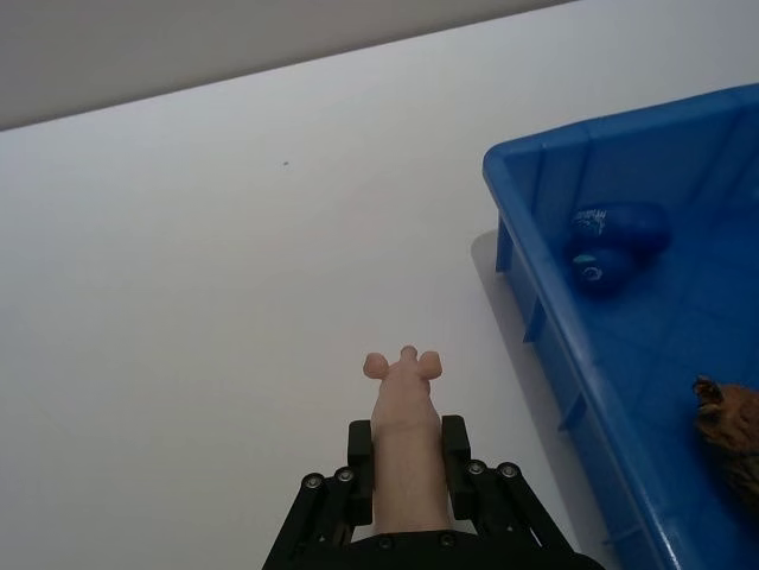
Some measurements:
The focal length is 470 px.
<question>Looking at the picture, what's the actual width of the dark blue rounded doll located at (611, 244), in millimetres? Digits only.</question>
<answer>48</answer>
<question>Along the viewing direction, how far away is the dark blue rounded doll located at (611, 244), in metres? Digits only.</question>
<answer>0.225</answer>
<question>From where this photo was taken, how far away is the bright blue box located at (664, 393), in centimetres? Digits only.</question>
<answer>20.6</answer>
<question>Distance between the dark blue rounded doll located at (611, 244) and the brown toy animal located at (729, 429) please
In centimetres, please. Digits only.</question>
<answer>9.1</answer>
